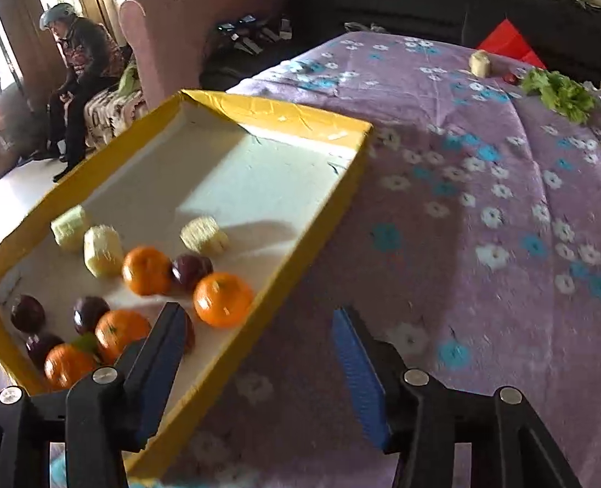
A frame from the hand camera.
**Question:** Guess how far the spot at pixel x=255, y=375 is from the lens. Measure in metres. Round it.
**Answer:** 0.18 m

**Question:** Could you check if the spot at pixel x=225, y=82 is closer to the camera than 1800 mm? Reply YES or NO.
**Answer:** YES

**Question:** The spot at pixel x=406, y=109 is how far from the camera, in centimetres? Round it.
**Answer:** 37 cm

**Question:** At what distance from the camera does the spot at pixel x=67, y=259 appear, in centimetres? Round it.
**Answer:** 24 cm

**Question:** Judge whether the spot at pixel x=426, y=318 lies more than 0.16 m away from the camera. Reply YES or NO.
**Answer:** YES

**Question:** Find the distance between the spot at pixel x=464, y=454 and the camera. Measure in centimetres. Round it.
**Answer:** 14 cm

